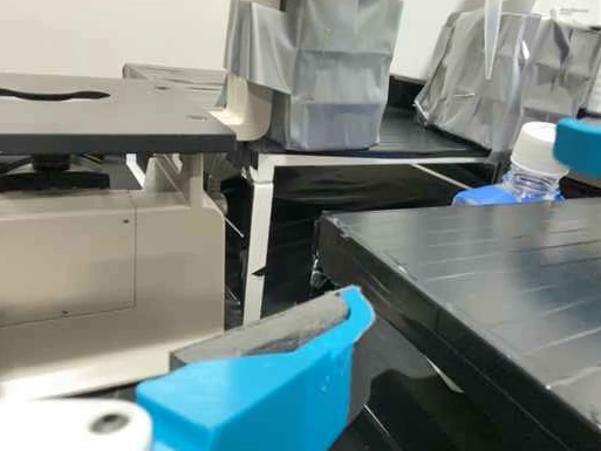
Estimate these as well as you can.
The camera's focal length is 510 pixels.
sensor-to-spot at 12,248 distance - 0.305 m
bottle pixel - 531,159
